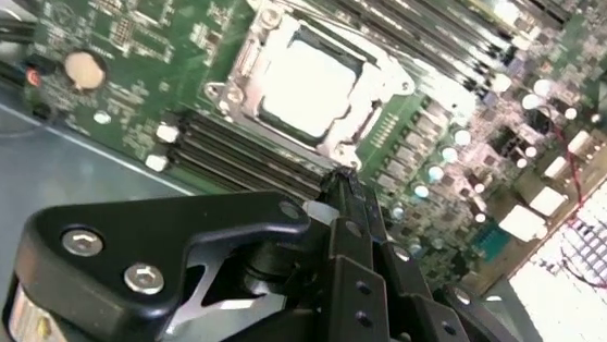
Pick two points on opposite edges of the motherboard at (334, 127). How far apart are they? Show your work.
True size ≈ 31.1 cm
Endpoints: (72, 127), (592, 127)
Size in pixels = 592 − 72 = 520 px
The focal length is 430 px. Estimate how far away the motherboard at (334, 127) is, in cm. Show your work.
Distance = focal length × true size ÷ size in pixels = 430 × 31.1 ÷ 520 = 25.7 cm
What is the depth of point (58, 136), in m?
0.253
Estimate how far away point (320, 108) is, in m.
0.245
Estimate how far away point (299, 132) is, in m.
0.254
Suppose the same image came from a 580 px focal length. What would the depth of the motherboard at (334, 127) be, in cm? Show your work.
Distance = focal length × true size ÷ size in pixels = 580 × 31.1 ÷ 520 = 34.7 cm
